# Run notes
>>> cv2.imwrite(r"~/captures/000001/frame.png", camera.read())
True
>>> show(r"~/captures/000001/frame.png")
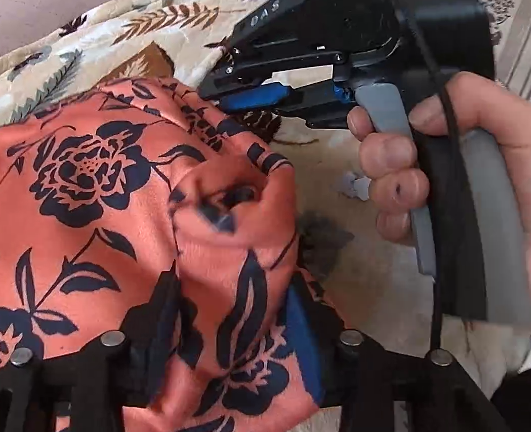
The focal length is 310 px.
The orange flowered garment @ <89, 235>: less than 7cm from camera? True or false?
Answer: False.
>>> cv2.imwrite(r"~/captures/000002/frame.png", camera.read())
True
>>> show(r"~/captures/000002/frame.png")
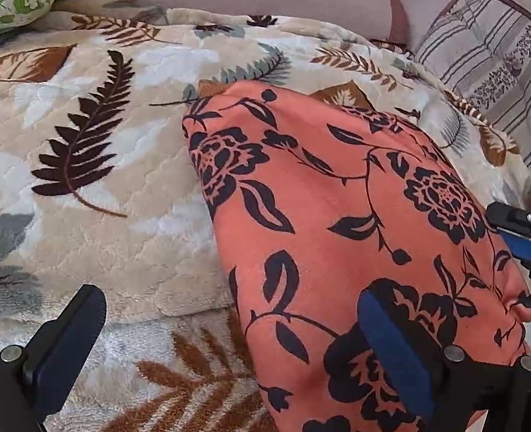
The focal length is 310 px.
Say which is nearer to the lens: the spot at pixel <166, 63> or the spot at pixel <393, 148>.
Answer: The spot at pixel <393, 148>.
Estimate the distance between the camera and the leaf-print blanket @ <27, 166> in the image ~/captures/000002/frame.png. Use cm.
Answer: 17.6cm.
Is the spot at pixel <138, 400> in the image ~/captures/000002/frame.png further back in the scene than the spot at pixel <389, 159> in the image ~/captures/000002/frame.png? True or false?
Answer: False.
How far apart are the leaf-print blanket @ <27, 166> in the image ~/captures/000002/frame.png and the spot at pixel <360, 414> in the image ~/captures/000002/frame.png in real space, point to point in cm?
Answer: 25.1cm.
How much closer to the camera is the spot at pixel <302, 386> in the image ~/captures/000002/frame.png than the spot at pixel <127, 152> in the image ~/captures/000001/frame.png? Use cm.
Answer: 3.7cm.
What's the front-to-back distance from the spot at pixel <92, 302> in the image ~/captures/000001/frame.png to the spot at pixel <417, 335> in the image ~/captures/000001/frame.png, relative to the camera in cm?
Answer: 6.1cm.
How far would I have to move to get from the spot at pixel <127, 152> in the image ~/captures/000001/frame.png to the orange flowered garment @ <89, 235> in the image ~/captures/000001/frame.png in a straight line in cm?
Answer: 4.9cm.
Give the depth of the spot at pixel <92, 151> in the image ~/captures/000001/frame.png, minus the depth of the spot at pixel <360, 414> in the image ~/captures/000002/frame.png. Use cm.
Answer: 4.9cm.
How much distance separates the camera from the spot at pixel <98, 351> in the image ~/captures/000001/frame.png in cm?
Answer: 6.6cm.
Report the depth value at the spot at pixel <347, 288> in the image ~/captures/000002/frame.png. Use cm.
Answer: 13.0cm.
